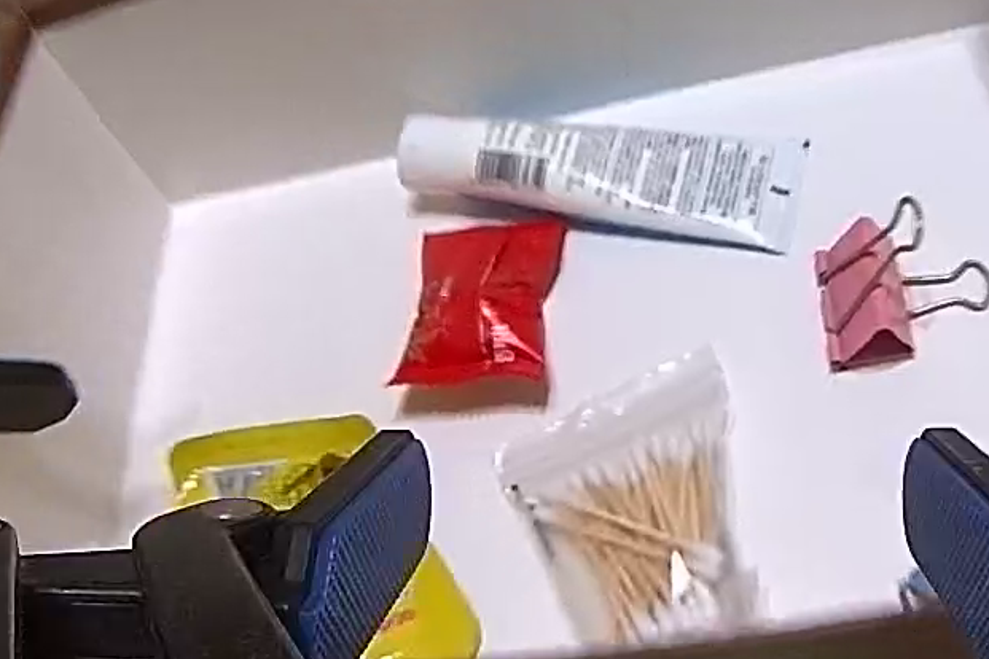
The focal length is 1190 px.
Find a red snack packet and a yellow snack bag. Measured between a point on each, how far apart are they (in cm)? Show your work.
Red snack packet: at (484, 282), depth: about 37.9 cm
Yellow snack bag: at (273, 460), depth: about 35.1 cm
Offset in the image plane: about 8.5 cm
Depth offset = 37.9 - 35.1 = 2.8 cm
Distance = sqrt(offset in the image plane^2 + depth offset^2) = sqrt(8.5^2 + 2.8^2) = 8.9 cm
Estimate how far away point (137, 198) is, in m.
0.43
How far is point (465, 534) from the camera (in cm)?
34.5
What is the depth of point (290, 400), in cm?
38.9
